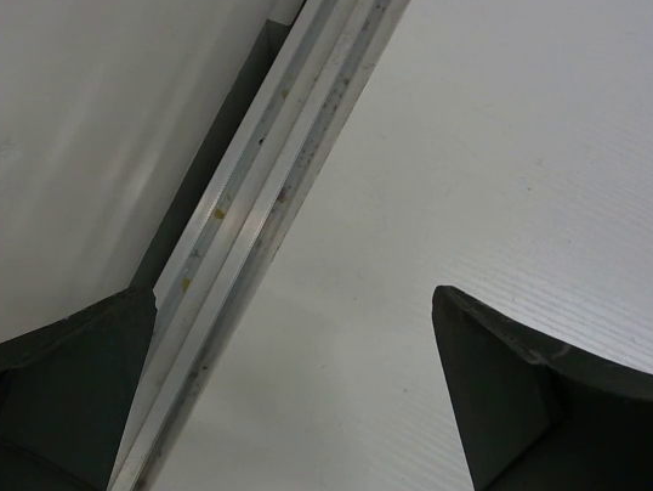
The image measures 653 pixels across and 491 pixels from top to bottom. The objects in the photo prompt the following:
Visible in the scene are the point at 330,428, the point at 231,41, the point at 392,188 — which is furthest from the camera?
the point at 231,41

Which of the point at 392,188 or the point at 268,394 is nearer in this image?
the point at 268,394

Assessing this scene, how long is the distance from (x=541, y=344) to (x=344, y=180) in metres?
0.170

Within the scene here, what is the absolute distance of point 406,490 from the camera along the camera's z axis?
222 millimetres

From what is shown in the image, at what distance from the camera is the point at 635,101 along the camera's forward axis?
0.260 m

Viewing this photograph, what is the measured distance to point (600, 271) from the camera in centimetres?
24.2

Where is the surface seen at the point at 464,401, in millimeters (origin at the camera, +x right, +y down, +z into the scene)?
(35, 40, 121)

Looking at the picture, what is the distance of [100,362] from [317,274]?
0.143 m

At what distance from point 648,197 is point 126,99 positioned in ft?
0.902

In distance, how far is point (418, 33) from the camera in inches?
10.64

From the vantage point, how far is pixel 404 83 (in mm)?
264

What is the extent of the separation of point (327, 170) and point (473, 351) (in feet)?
0.522

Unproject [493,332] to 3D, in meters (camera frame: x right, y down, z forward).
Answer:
(0.036, 0.019, 0.103)

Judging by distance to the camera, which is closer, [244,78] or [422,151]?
[422,151]

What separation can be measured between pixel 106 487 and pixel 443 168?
208 millimetres

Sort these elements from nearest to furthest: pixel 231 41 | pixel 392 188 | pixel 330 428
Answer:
1. pixel 330 428
2. pixel 392 188
3. pixel 231 41

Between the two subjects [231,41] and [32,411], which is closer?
[32,411]

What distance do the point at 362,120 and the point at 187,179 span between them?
113mm

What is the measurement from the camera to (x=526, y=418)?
0.286ft

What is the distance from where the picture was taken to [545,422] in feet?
0.262

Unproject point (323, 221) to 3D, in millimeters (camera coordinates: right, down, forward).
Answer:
(-2, -12, 249)

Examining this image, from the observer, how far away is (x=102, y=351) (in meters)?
0.110

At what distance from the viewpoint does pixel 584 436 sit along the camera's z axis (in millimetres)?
69
